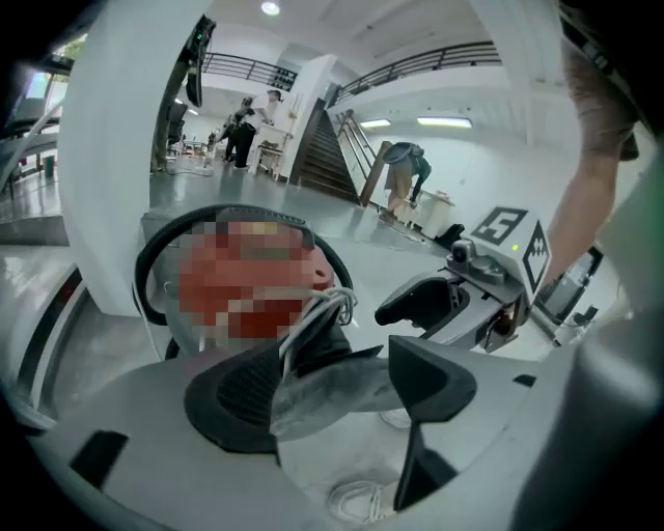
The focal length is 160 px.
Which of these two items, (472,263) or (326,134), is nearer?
(472,263)

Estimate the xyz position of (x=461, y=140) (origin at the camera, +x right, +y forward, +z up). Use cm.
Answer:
(250.3, 211.0, 244.3)

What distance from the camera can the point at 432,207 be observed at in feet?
8.603

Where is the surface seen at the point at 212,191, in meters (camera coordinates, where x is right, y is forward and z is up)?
(-0.803, 0.814, 0.470)

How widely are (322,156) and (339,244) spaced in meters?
2.895

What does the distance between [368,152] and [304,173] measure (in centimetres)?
150.3

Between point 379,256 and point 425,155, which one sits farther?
point 425,155

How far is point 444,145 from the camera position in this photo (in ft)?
7.906

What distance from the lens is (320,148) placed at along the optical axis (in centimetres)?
285.2

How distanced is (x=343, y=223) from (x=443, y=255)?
4.050ft

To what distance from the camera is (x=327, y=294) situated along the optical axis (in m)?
0.167

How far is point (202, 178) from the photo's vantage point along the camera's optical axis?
1.000m

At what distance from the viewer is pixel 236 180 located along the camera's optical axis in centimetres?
124.3

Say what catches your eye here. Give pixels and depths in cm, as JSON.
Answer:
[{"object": "staircase", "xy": [333, 156], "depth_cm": 301.2}]

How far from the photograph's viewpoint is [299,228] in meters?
0.209

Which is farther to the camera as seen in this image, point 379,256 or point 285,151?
point 285,151

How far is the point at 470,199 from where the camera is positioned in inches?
85.07

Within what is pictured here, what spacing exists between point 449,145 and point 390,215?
7.401 ft
